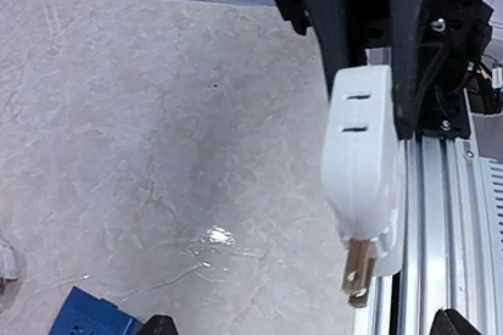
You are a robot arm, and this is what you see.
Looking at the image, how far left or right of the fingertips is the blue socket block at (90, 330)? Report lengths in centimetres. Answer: 14.6 centimetres left
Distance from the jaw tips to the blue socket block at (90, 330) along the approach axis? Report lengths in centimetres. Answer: Approx. 10.1 centimetres
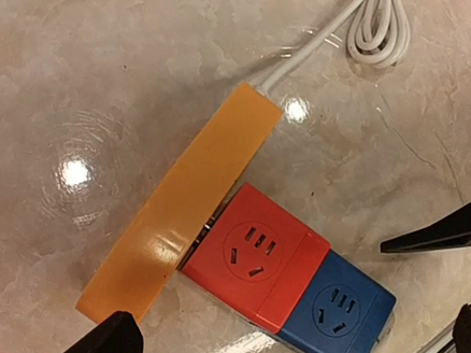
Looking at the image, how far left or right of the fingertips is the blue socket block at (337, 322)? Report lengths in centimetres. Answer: 2.5 centimetres right
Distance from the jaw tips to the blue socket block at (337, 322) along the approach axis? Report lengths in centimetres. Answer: Approx. 7.2 centimetres
